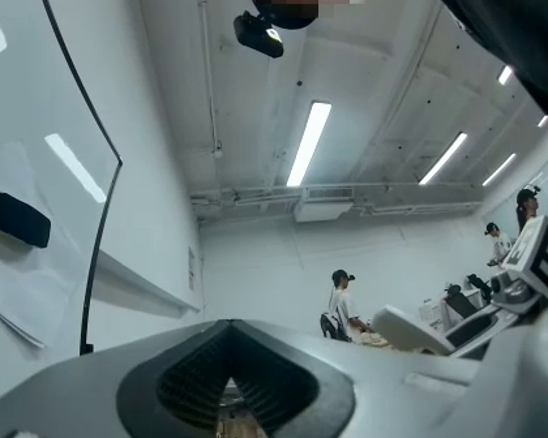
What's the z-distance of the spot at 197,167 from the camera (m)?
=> 2.47 metres
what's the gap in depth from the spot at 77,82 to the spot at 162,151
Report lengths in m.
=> 1.29 metres
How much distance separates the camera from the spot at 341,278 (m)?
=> 2.45 metres
